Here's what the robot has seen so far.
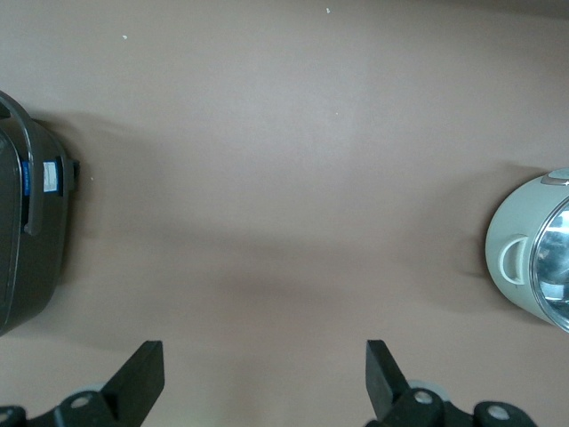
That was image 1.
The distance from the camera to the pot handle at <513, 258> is 51.0 cm.
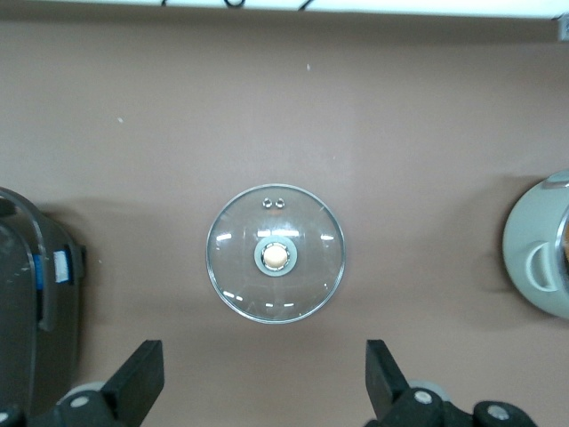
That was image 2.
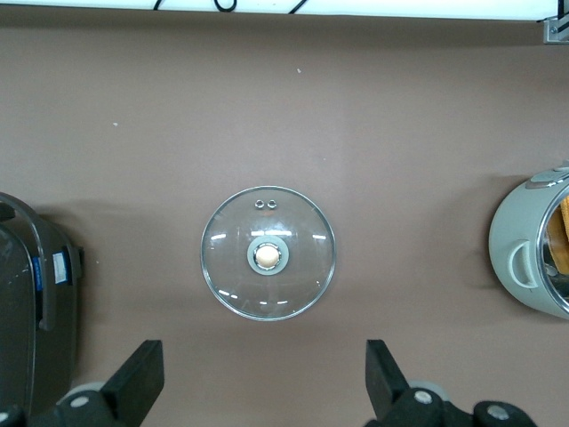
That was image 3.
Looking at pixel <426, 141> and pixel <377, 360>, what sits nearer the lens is pixel <377, 360>.
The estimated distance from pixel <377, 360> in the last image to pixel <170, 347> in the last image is 56.6 cm.
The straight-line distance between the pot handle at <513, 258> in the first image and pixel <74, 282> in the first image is 74.3 cm.
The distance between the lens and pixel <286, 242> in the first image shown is 61.5 cm.
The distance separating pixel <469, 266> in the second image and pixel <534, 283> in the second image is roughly 11.0 cm.
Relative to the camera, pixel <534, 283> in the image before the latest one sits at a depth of 50.8 cm.
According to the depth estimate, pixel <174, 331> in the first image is 64.2 cm from the camera.
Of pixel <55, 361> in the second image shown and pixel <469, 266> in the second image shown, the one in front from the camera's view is pixel <55, 361> in the second image shown.
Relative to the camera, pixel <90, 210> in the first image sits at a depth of 61.1 cm.
